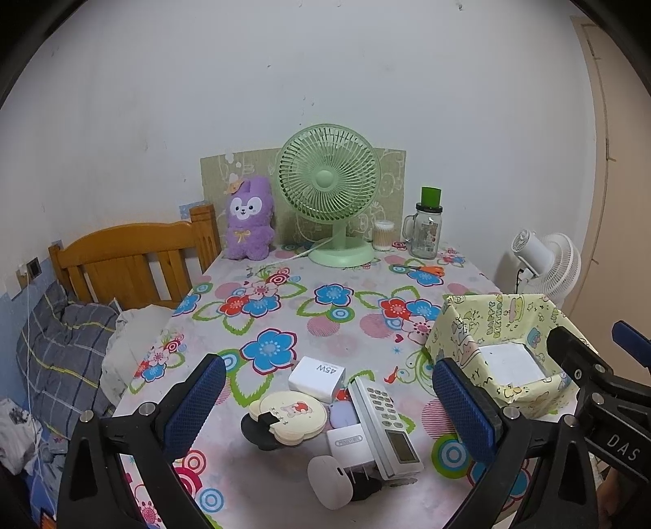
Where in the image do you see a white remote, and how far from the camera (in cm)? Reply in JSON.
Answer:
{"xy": [384, 423], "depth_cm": 20.8}

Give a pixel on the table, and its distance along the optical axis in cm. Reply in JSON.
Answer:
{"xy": [285, 321], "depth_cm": 41.0}

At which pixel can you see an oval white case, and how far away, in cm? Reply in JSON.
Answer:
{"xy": [330, 480], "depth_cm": 16.1}

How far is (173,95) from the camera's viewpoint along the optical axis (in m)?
0.473

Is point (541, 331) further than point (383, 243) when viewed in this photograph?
No

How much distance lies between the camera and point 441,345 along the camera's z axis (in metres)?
0.286

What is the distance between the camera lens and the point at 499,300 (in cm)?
28.4

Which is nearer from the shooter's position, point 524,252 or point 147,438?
point 147,438

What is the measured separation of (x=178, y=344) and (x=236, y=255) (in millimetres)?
335

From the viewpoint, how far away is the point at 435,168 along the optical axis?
645mm

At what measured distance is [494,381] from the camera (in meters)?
0.168

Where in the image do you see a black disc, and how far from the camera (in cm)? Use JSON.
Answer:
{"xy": [254, 430], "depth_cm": 20.7}

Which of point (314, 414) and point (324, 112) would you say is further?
point (324, 112)

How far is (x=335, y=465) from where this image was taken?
16.9cm

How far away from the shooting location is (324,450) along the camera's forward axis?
217mm

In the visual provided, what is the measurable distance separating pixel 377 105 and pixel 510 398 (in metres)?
0.713

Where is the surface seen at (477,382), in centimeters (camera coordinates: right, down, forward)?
(13.7, 9.0, 18.7)

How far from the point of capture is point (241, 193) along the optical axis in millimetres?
610

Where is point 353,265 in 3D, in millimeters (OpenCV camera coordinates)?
(59, -45, 591)

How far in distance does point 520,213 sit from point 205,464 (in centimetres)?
109.9

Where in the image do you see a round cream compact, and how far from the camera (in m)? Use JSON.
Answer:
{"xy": [291, 415], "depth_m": 0.229}

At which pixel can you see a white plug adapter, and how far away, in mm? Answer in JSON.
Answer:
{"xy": [346, 446], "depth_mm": 199}

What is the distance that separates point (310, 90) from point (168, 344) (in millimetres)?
682
